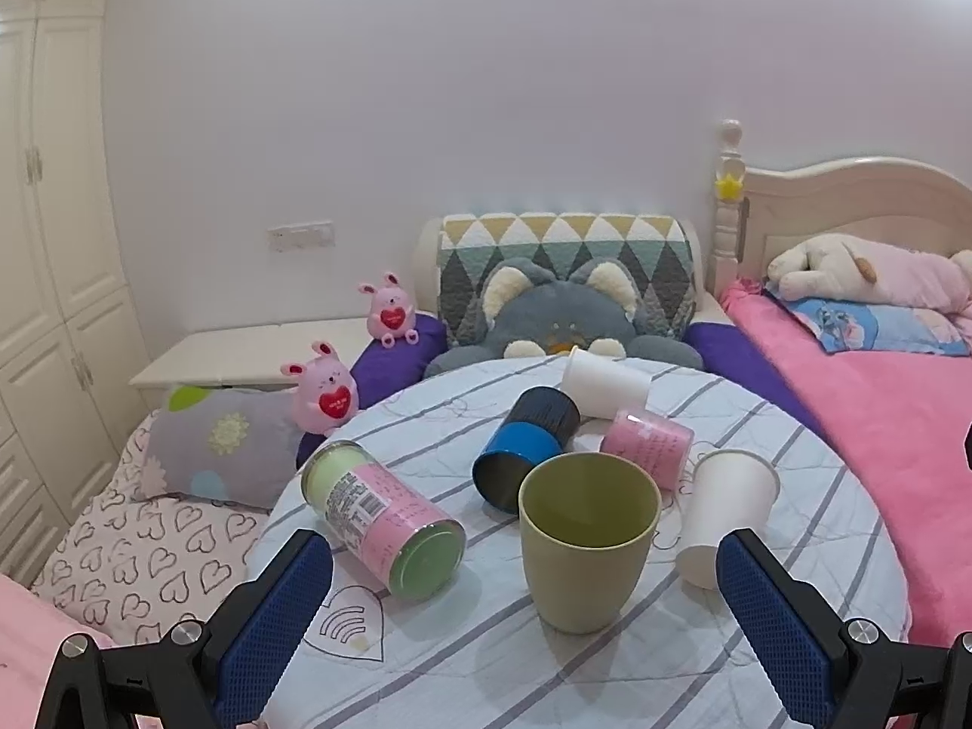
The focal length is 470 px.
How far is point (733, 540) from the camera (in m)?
0.099
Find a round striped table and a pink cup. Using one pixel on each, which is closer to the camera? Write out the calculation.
Round striped table: pixel (531, 718), depth ≈ 22.1 cm
Pink cup: pixel (647, 438), depth ≈ 37.0 cm
Depths: 22.1 < 37.0
Answer: round striped table
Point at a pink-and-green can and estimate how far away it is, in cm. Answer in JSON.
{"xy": [383, 518], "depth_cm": 28.5}
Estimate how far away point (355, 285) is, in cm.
138.4
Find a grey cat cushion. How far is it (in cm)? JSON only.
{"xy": [561, 318], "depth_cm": 101.9}
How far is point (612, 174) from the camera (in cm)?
116.4
